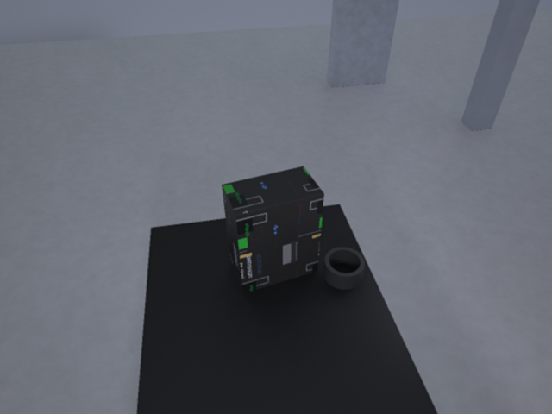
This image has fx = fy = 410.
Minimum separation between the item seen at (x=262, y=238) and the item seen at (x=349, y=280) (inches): 0.6
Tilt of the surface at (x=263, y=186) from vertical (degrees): 90
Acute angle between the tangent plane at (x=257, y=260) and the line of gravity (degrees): 0
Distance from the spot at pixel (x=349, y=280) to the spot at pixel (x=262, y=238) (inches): 9.6
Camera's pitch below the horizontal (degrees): 40
